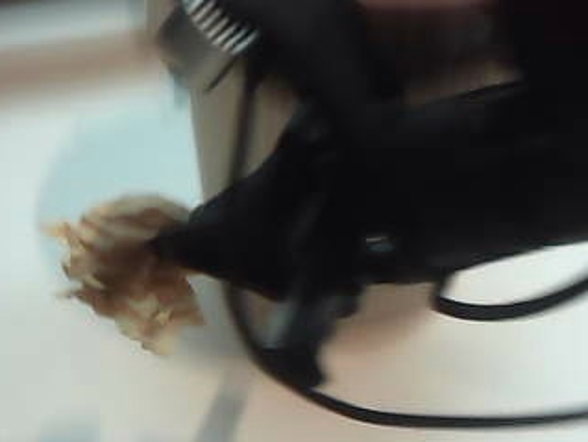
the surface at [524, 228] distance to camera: 26.2 cm.
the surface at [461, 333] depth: 58.0 cm.
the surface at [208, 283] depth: 60.8 cm.
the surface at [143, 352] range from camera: 55.9 cm.
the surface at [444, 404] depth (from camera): 53.4 cm.
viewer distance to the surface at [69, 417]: 51.8 cm.
